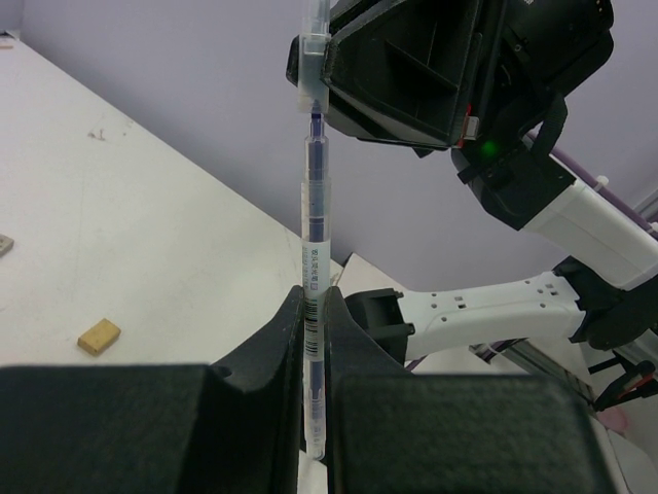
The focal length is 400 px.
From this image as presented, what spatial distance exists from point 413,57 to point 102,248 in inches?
17.66

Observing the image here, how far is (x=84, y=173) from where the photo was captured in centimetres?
54.6

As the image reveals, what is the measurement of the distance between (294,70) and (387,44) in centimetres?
4.0

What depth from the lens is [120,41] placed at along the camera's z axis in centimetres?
67.9

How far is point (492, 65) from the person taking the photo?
0.604 ft

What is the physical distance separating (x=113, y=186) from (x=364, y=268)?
0.42m

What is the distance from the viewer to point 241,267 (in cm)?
58.1

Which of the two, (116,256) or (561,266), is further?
(116,256)

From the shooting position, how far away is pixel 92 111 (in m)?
0.65

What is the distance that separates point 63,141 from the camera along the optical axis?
1.861ft

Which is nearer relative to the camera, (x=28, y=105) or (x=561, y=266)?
(x=561, y=266)

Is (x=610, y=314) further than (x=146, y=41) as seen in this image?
No

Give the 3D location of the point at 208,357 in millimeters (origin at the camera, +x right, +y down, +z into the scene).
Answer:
(-143, 121, 449)

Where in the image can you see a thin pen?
(313,206)

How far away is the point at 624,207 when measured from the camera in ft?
1.17

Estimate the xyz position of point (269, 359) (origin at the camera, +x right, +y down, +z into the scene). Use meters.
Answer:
(-0.014, 0.023, 0.085)

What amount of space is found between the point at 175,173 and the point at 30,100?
8.88 inches

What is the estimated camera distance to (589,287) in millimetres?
419
